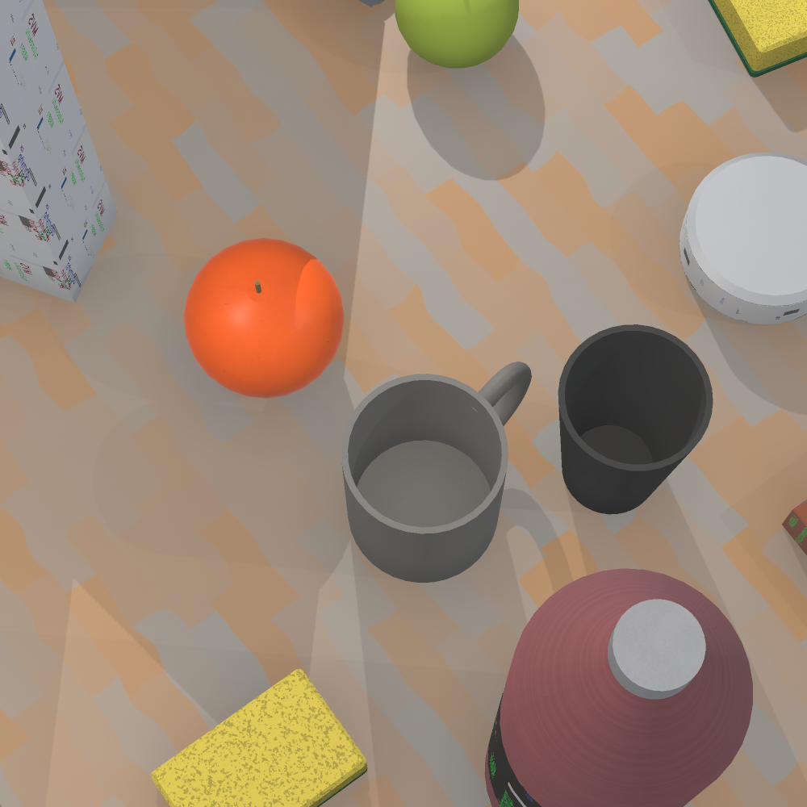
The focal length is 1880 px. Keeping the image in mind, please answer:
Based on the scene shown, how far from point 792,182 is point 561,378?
0.653 feet

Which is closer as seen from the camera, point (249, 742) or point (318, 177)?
point (249, 742)

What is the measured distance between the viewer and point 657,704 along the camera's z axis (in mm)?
623

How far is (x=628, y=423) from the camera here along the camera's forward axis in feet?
3.101

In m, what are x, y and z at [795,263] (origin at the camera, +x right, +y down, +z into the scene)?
(0.197, -0.070, 0.947)

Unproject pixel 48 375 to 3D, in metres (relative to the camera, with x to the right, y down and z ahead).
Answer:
(-0.182, -0.014, 0.965)

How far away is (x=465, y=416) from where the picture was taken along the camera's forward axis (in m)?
0.893

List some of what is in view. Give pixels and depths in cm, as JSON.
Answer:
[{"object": "sponge", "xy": [266, 754], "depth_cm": 87.8}, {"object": "bottle", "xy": [620, 697], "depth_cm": 62.7}]

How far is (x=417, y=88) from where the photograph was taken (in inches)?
40.05

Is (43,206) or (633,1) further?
(633,1)

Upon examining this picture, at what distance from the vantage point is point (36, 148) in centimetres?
84.4

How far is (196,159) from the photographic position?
1.004 meters

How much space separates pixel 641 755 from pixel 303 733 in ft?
0.890

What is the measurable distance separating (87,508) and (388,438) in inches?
6.12

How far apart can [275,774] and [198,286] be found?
0.236m

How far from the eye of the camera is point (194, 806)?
87.0 centimetres

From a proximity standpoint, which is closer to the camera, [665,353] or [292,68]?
[665,353]

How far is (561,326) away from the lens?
974mm
